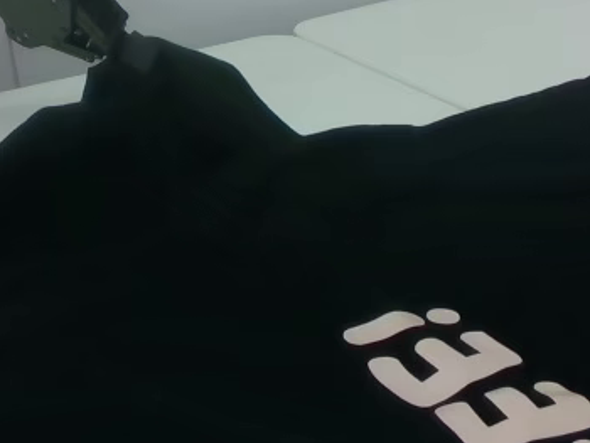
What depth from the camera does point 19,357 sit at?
0.423m

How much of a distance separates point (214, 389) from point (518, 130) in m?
0.289

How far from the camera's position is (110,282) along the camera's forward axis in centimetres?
46.9

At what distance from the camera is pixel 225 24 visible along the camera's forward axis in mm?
861

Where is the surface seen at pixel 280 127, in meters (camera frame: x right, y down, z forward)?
(-0.008, -0.054, 0.584)

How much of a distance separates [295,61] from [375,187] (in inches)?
9.60

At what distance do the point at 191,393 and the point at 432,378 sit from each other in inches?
3.62

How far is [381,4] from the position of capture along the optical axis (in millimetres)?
888

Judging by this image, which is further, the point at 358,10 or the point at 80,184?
the point at 358,10

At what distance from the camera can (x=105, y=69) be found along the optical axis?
1.825ft

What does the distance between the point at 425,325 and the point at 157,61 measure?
0.224 meters

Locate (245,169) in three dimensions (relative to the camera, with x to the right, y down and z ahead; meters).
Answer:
(-0.027, -0.028, 0.548)

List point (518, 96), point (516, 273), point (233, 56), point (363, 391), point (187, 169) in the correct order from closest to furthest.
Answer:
point (363, 391)
point (516, 273)
point (187, 169)
point (518, 96)
point (233, 56)

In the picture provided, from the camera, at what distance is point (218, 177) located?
1.778ft

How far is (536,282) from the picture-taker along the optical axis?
0.456m

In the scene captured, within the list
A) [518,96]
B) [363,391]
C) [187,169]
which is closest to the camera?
[363,391]

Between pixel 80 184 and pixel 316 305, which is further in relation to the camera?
pixel 80 184

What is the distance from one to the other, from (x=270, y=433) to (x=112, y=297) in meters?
0.121

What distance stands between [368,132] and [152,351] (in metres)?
0.230

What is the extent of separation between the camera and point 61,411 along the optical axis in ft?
1.276

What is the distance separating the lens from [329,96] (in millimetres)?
690

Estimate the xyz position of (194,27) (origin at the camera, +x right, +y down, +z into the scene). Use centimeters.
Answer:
(-8.4, -16.3, 84.9)
